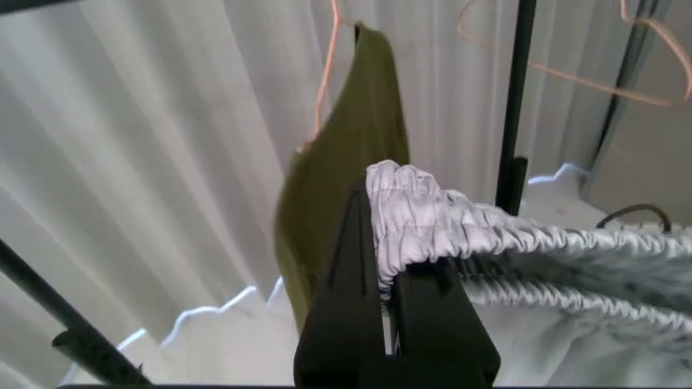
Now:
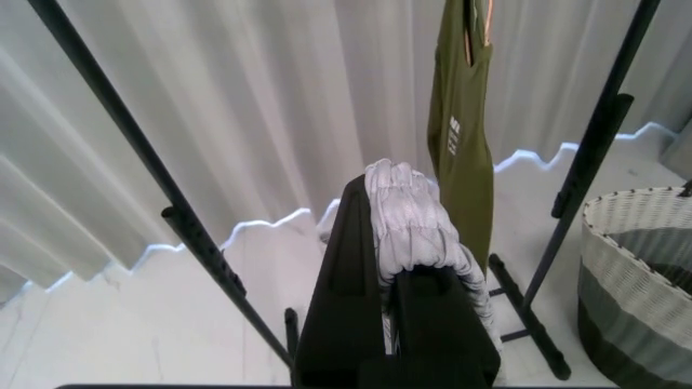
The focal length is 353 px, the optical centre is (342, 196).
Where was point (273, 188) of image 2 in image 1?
[214, 271]
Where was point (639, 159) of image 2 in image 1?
[563, 198]
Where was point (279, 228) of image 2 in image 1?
[226, 313]
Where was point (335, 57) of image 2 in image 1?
[263, 137]
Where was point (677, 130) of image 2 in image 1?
[588, 168]
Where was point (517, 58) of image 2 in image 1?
[437, 120]
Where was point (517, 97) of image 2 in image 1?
[444, 154]
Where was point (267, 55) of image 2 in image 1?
[193, 141]
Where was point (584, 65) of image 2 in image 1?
[497, 120]
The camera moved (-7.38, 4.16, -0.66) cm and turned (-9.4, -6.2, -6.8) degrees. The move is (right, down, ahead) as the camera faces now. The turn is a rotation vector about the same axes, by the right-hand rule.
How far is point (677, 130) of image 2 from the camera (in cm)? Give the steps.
Same point in image 1: (588, 168)
Lens distortion: small
With the camera's turn undone = (588, 168) rotated by (9.4, 6.2, 6.8) degrees = (661, 139)
Parallax in x = 661 - 677 = -16 px
Pixels from centre = 661 - 342 = 319 px
Depth = (focal length * move right - pixels from centre * move ahead) / parallax = (353 * (-7.38) - 319 * (-0.66)) / (-16) = (-2605.14 - (-210.54)) / (-16) = -2394.6 / (-16) = 149.7 cm
